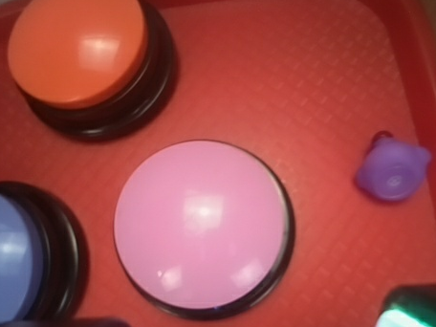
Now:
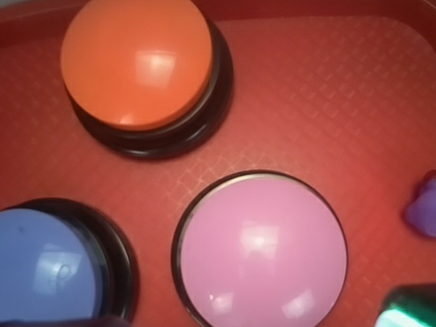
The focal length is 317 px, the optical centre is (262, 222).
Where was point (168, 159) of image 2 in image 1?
[116, 139]
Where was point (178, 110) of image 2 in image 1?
[113, 84]
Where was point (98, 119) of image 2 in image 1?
[44, 102]
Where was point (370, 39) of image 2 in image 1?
[314, 14]
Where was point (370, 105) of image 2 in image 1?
[316, 75]
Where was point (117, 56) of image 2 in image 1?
[56, 41]
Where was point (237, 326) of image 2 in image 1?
[172, 291]
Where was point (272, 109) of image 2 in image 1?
[218, 85]
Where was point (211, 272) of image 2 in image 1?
[145, 237]
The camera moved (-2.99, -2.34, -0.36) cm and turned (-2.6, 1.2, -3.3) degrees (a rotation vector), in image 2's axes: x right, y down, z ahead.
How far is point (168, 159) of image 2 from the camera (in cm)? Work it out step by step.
Same point in image 1: (116, 139)
Lens distortion: small
Without the rotation = (116, 139) rotated by (2.6, -1.2, 3.3) degrees = (111, 114)
Parallax in x = 111 - 168 = -57 px
Pixels from centre = 111 - 262 = -151 px
Depth = (focal length * move right - pixels from centre * move ahead) / parallax = (317 * (-2.99) - (-151) * (-0.36)) / (-57) = (-947.83 - 54.36) / (-57) = -1002.19 / (-57) = 17.6 cm
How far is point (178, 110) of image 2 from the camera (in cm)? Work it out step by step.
Same point in image 1: (113, 84)
Lens distortion: too large to triangulate
Depth ~ 14.0 cm
